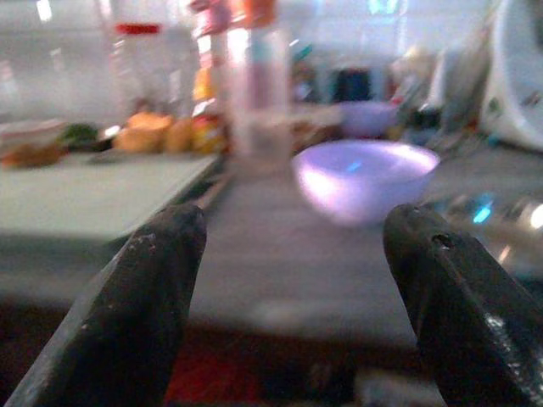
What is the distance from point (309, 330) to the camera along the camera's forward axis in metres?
0.235

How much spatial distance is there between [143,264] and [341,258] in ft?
0.823

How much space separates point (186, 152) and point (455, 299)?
1.814 ft

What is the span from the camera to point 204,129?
0.570m

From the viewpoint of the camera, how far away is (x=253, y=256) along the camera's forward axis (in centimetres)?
30.9

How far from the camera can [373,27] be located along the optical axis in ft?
2.497

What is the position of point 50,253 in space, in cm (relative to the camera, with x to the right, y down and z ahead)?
(-20.6, 4.6, 31.7)

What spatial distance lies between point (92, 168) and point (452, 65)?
719 mm

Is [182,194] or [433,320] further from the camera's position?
[182,194]

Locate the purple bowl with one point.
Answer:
(365, 176)

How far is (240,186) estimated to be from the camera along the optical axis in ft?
1.543

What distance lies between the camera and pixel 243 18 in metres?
0.436

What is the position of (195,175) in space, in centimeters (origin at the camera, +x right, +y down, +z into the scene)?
(-10.5, -3.6, 46.4)

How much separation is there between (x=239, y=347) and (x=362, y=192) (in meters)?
0.167

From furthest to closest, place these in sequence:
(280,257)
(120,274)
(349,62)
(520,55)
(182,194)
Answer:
(349,62) → (520,55) → (182,194) → (280,257) → (120,274)

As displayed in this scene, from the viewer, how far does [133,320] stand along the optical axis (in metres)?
0.058

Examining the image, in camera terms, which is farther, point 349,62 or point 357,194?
point 349,62

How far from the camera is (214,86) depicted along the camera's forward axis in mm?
545
